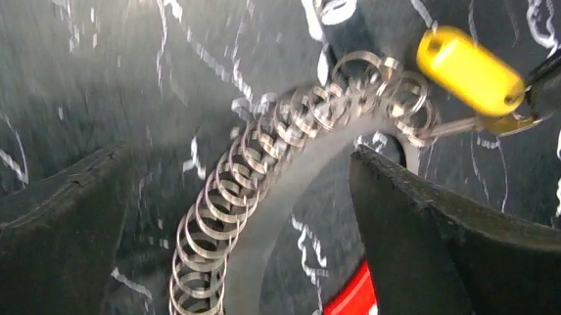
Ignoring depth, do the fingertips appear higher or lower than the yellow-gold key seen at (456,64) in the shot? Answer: lower
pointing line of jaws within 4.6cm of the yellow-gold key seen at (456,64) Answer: no
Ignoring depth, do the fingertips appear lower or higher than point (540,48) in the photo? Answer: lower
